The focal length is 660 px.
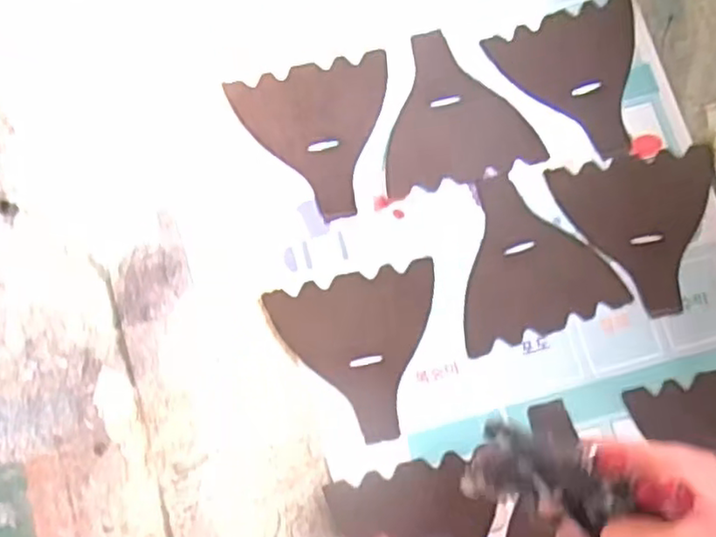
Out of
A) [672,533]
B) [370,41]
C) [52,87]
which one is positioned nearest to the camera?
[672,533]

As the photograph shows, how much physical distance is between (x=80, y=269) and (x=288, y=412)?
215mm

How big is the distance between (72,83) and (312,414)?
32.7 cm

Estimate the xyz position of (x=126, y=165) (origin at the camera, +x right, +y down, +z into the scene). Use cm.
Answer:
(-19.5, -8.7, 55.3)

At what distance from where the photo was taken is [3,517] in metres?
0.529

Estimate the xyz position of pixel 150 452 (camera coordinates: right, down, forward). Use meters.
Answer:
(-0.169, 0.150, 0.534)

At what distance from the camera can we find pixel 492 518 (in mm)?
525

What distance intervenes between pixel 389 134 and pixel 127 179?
0.227 meters

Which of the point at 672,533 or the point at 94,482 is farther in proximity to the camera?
the point at 94,482

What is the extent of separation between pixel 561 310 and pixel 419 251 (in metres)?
0.129

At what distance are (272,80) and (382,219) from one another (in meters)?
0.153

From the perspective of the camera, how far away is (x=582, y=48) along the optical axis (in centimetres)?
59.2

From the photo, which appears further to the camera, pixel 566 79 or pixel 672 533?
pixel 566 79

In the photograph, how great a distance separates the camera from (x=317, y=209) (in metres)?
0.562

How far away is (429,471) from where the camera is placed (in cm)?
53.2

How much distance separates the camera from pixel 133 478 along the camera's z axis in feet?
1.749

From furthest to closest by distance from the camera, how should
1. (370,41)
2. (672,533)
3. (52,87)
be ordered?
(370,41) > (52,87) > (672,533)

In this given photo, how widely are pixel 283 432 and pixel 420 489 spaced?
120 millimetres

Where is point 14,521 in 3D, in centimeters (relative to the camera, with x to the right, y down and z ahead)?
(-27.8, 20.5, 52.8)

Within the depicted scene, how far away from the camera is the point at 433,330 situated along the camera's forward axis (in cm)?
55.0

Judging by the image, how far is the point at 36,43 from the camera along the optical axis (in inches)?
19.22

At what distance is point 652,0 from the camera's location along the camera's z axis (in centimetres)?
60.5
